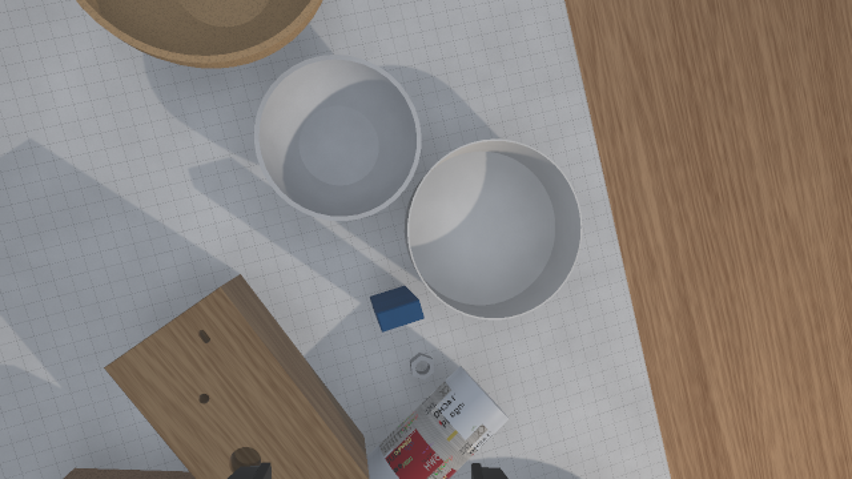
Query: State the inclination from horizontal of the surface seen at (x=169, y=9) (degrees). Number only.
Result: 42
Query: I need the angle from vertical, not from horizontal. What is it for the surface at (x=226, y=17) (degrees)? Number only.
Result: 90
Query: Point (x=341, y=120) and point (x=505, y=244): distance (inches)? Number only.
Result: 6
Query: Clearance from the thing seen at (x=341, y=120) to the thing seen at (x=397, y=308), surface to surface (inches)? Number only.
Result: 2
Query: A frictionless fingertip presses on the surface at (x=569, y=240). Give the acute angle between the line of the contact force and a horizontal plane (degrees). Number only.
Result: 4
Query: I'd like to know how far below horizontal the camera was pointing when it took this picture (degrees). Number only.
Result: 80
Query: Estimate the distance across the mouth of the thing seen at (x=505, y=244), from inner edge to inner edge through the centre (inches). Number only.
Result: 5
